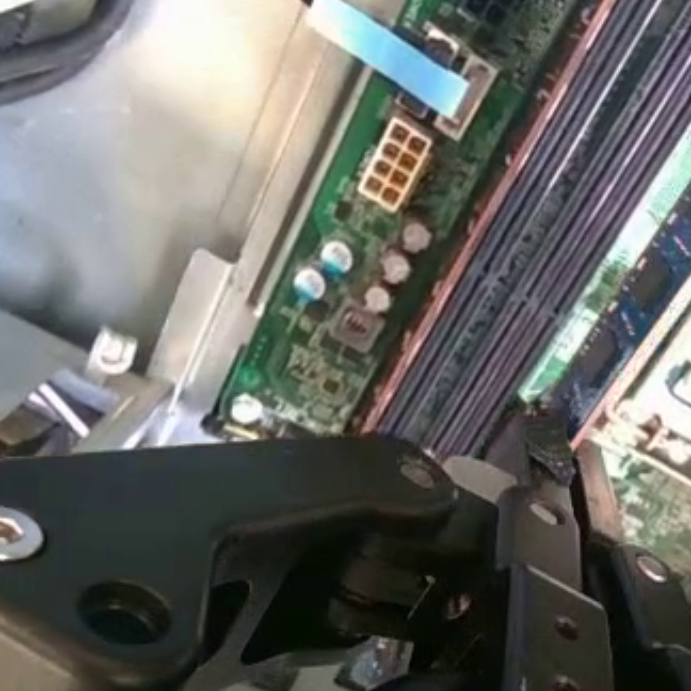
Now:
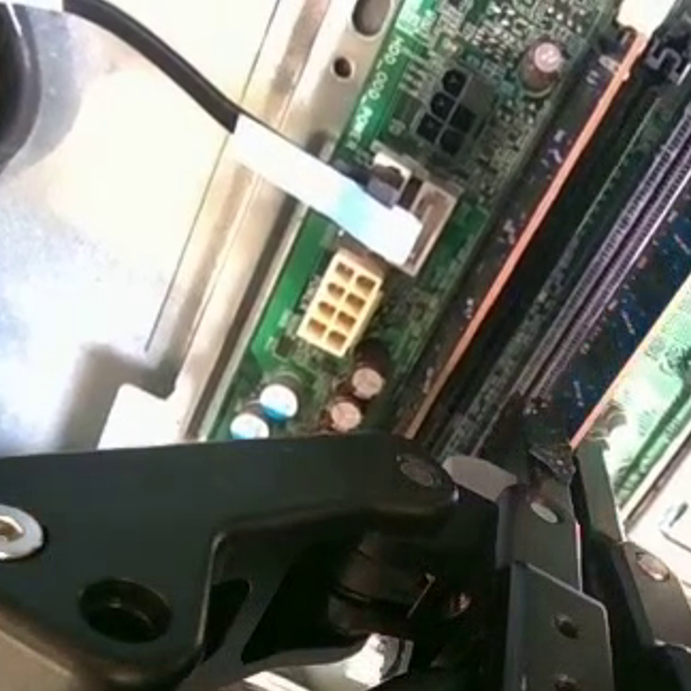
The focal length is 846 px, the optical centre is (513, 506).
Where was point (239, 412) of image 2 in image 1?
[301, 270]
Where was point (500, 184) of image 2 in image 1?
[532, 63]
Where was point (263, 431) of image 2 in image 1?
[321, 288]
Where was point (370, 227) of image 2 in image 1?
[426, 83]
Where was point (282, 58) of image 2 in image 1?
out of view
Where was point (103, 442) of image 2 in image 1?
[173, 310]
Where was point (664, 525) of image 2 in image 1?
[669, 382]
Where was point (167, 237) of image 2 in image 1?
[239, 117]
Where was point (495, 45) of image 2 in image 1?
out of view
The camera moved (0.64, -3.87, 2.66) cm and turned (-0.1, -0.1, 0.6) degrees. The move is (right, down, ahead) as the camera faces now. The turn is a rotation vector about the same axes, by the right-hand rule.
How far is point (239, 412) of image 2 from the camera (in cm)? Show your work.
Match in image 1: (301, 270)
Lens distortion: small
With the camera's turn undone = (301, 270) rotated by (0.1, 0.1, -0.6) degrees = (300, 271)
Parallax in y = 271 − 412 = -141 px
Pixels from centre = 271 − 506 = -235 px
Depth = (focal length × move down − pixels from centre × move ahead) / parallax = (846 × (-3.87) − (-235) × 2.66) / (-141) = (-3274.02 − (-625.1)) / (-141) = -2648.92 / (-141) = 18.8 cm
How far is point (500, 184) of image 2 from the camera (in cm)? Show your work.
Match in image 1: (532, 63)
Lens distortion: small
With the camera's turn undone = (532, 63) rotated by (0.1, 0.1, -0.6) degrees = (529, 61)
Parallax in y = 61 − 184 = -123 px
Pixels from centre = 61 − 506 = -445 px
Depth = (focal length × move down − pixels from centre × move ahead) / parallax = (846 × (-3.87) − (-445) × 2.66) / (-123) = (-3274.02 − (-1183.7)) / (-123) = -2090.32 / (-123) = 17.0 cm
